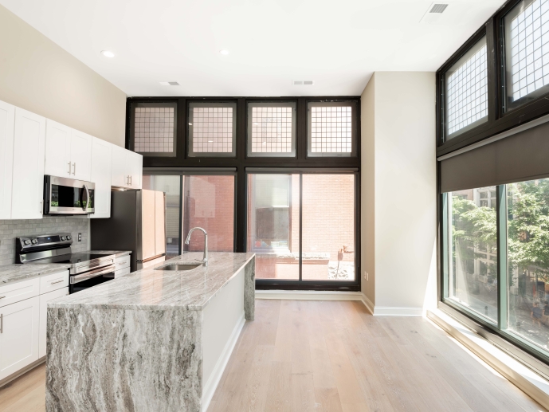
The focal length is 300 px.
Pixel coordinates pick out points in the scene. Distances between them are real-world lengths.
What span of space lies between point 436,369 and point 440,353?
0.37 metres

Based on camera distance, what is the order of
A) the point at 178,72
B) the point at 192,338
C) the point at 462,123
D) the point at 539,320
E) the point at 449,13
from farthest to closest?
the point at 178,72, the point at 462,123, the point at 449,13, the point at 539,320, the point at 192,338

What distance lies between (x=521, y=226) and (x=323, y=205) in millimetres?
2708

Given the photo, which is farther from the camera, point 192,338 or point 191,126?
point 191,126

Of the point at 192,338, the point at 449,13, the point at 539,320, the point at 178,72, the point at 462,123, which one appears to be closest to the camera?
the point at 192,338

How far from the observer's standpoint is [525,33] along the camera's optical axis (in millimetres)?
2532

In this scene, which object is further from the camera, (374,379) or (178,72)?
(178,72)

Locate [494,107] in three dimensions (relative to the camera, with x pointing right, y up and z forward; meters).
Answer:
(2.08, 0.93, 2.80)

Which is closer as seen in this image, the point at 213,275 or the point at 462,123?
the point at 213,275

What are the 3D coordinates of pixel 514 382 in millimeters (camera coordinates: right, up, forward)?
(1928, -1421, 2383)

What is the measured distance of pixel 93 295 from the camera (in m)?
1.89

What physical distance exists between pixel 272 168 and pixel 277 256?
4.68 feet

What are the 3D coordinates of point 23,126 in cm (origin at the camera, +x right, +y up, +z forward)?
(-219, 70, 274)

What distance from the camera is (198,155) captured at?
5.01 meters

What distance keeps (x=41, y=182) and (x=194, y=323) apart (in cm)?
229

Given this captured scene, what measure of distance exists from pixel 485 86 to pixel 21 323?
473cm

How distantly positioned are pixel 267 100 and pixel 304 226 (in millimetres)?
2143

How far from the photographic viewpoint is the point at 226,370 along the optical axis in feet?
8.69

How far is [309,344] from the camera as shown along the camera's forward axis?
3159 mm

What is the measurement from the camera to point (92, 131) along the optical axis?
4.14 meters

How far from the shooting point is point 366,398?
2.23m

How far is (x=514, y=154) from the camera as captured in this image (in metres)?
2.57

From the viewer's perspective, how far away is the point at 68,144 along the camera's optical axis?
328cm
